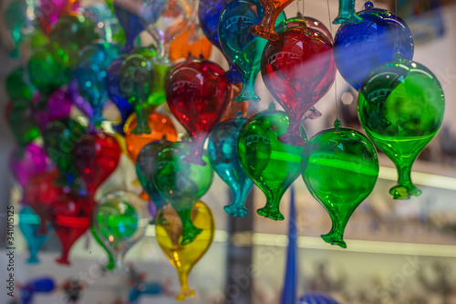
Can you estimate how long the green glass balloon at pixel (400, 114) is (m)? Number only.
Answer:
0.143
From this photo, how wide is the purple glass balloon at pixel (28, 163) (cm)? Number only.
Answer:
7.1
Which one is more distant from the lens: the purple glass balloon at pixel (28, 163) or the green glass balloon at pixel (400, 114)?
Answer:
purple glass balloon
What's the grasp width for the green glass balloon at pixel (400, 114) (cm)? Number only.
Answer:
8.2
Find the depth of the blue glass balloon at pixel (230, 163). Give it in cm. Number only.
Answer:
94.2
